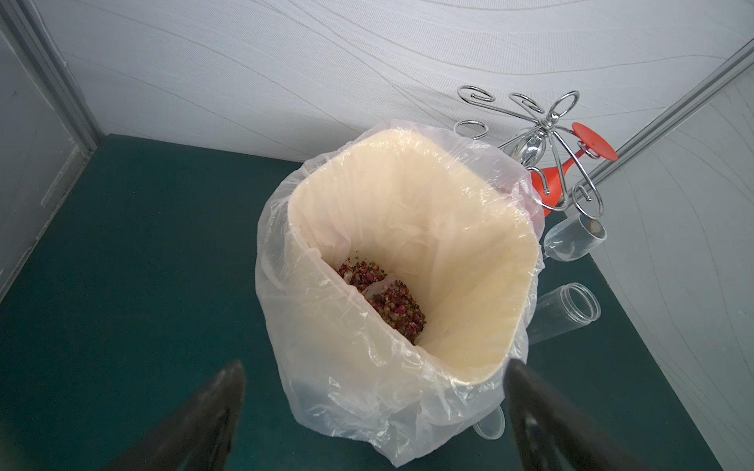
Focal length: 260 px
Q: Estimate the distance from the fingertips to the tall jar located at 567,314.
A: 38.8 cm
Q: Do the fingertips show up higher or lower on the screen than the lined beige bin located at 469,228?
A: lower
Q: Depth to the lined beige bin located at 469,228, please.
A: 29.8 cm
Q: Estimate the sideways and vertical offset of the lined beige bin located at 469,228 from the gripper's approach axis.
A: right 11.0 cm; down 4.7 cm
